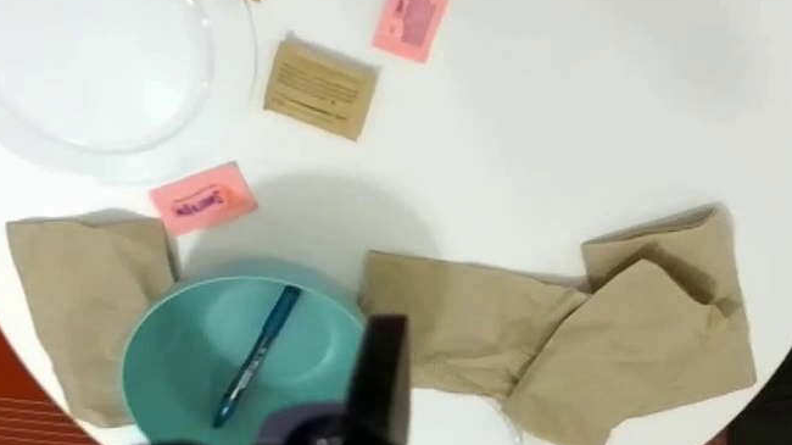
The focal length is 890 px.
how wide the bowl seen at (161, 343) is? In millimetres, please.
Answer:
165
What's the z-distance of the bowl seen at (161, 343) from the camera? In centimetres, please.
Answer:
60
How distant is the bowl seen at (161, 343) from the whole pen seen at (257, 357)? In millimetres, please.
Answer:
66
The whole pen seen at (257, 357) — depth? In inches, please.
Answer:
25
